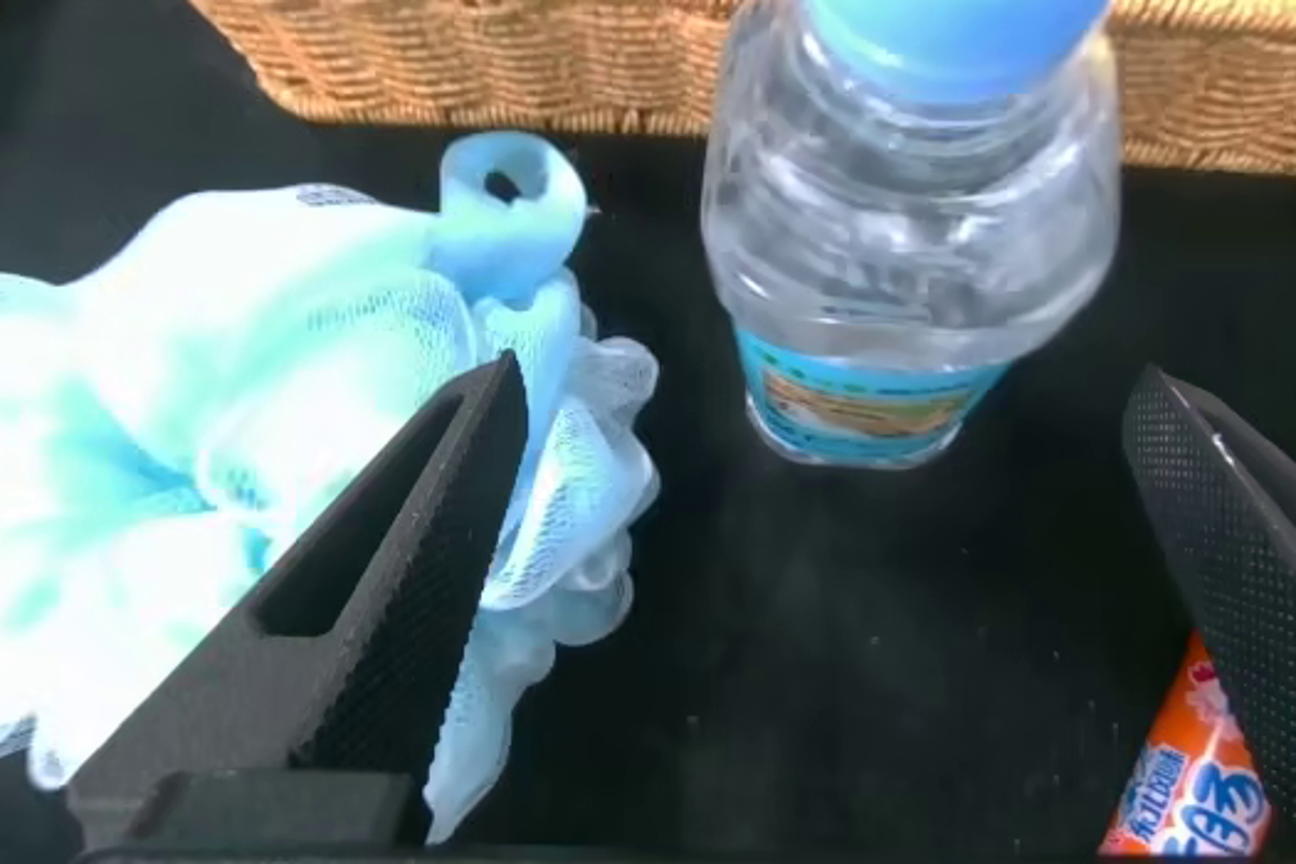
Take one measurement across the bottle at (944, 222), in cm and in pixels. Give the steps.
True size ≈ 6.0 cm
Edges: (702, 222), (1119, 222)
Size in the image = 1119 − 702 = 417 px
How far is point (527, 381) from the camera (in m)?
0.164
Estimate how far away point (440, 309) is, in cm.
15.7
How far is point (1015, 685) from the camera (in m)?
0.211
